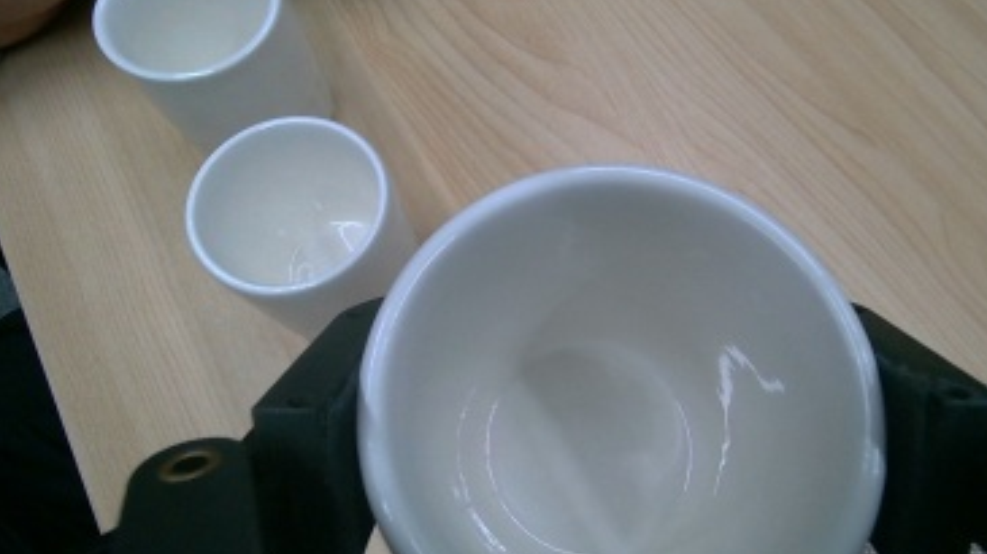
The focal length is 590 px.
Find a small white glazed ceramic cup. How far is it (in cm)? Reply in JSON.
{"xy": [196, 22], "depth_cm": 21.7}
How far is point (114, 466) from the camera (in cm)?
21.6
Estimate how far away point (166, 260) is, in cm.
24.4
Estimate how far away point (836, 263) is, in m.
0.251
